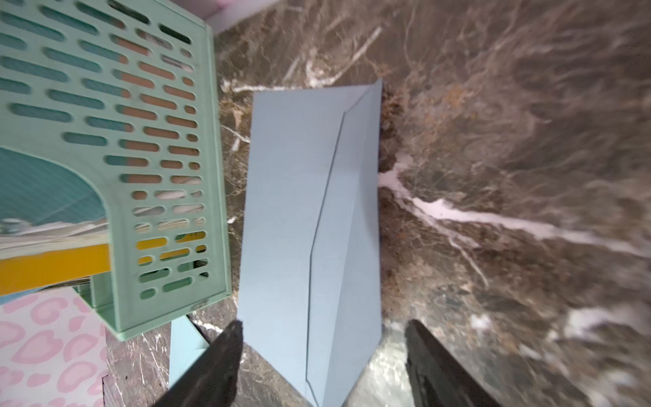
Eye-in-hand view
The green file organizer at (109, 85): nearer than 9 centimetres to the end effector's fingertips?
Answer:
no
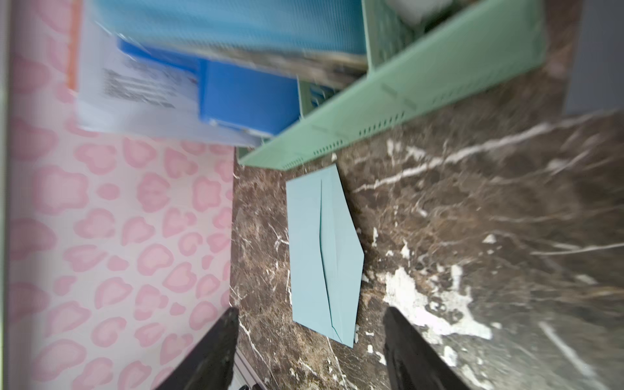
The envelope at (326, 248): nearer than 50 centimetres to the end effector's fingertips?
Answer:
yes
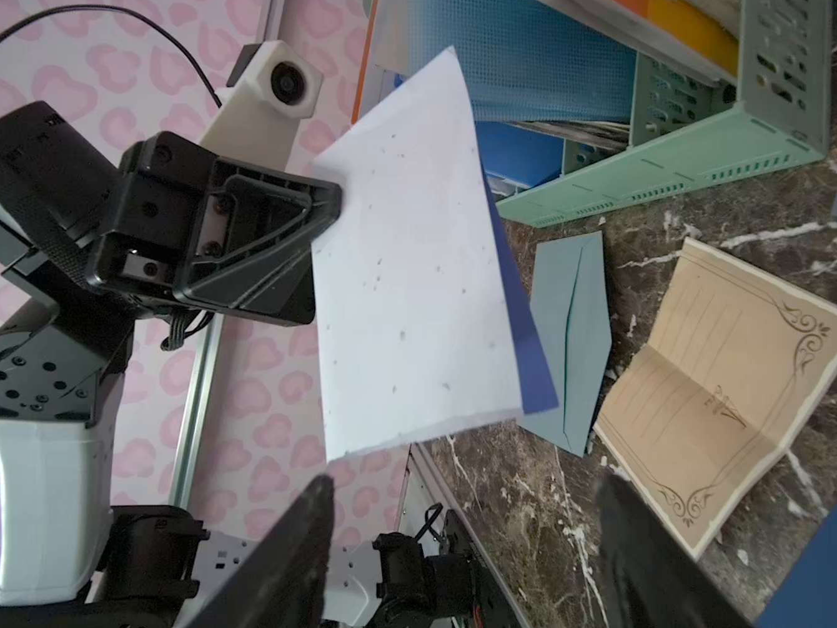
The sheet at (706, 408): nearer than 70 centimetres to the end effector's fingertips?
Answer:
yes
